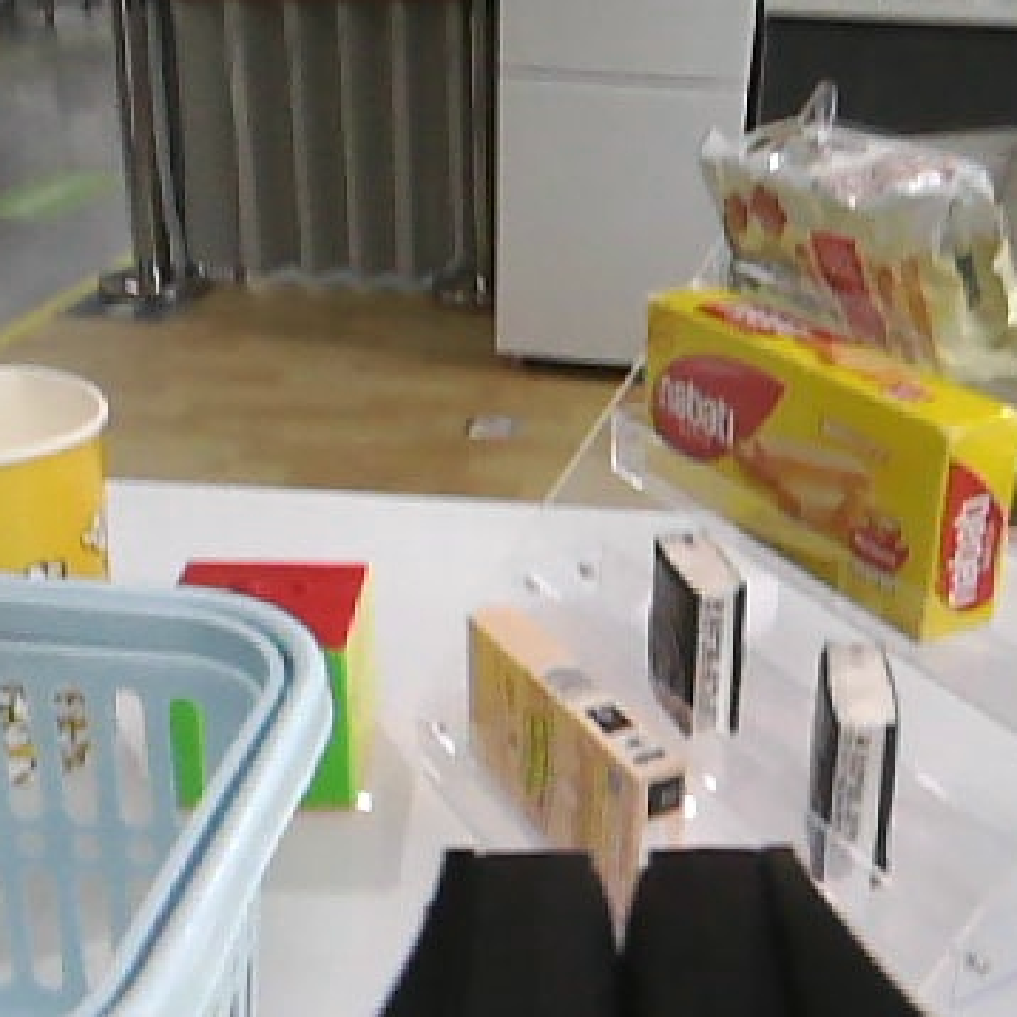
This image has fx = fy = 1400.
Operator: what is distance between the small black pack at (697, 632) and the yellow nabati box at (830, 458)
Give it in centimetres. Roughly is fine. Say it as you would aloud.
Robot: nine centimetres
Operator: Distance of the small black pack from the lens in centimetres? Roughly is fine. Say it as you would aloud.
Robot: fifty-six centimetres
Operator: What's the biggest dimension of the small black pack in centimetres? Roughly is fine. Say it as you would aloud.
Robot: eight centimetres
